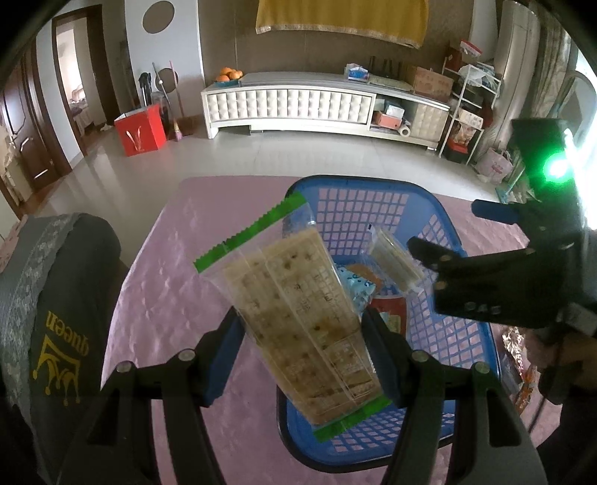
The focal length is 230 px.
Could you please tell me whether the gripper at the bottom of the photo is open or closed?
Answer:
Its jaws are partly open, with a packet between them.
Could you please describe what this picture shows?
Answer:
A black gripper holds a clear, green-edged packet of crackers over a blue plastic basket on a pink-covered table, with a second gripper on the right and a long white cabinet in the background of the room.
The green-edged cracker packet at [299, 310] from the long white cabinet at [291, 106], distance? Report lengths in cm. Round it. Digits only.
Answer:
149
What depth would a depth sensor at the camera report for the long white cabinet at [291, 106]? Report lengths in cm. Round it. Digits only.
Answer:
125
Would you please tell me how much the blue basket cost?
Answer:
I'm sorry, but the photo can't tell me the basket's price.
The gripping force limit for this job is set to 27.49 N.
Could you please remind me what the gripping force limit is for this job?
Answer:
It is 27.49 N.
Compute the norm of the vector from the point at [236, 246] to the red box at [140, 129]. Report lengths in cm. Round it. Digits only.
Answer:
177
